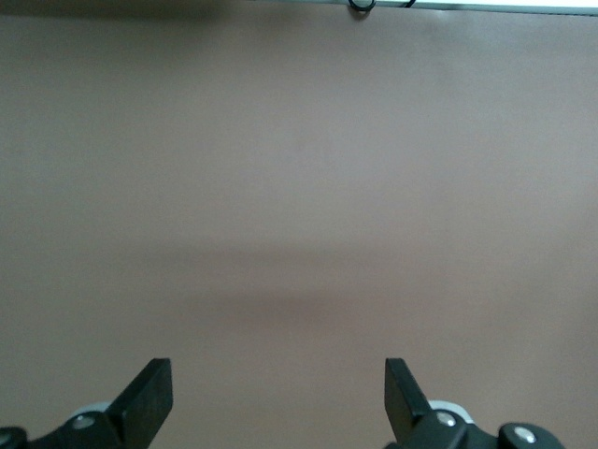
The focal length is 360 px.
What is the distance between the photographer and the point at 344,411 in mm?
572

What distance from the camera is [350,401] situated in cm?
57.1

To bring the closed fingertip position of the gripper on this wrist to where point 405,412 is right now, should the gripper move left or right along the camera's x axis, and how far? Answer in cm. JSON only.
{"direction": "right", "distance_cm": 4.4}

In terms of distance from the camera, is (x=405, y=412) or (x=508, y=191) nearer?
(x=405, y=412)

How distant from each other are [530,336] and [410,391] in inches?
22.28

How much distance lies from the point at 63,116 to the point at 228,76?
0.812ft

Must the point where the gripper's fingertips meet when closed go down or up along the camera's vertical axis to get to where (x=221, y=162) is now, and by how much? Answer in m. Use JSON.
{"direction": "up", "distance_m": 0.160}

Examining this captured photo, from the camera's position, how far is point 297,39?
1.708ft

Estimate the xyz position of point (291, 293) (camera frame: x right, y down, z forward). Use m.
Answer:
(-0.015, 0.098, 0.553)

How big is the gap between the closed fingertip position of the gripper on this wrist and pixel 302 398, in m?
0.45

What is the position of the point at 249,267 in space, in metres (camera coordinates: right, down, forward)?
(-0.080, 0.059, 0.548)

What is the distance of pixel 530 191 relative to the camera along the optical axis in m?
0.55

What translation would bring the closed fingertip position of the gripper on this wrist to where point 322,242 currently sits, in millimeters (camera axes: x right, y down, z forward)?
(42, -41, 383)

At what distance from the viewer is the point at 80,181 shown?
1.738 feet

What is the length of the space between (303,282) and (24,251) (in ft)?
1.38

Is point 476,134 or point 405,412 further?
point 476,134

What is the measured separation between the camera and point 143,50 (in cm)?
51.6

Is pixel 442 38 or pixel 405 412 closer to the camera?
pixel 405 412

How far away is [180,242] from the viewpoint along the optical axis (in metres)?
0.54

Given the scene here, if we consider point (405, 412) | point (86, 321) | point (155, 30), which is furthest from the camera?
point (86, 321)

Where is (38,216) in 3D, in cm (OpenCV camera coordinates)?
(-39.1, -1.8, 53.3)

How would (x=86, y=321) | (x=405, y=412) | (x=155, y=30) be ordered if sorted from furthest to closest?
(x=86, y=321) → (x=155, y=30) → (x=405, y=412)

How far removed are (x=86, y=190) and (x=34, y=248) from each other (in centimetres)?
11.9

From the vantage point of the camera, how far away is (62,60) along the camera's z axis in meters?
0.52

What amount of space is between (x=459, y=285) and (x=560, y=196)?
0.672 ft

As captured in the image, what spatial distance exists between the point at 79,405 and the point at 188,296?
0.24 metres

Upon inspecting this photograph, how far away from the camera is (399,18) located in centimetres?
52.2
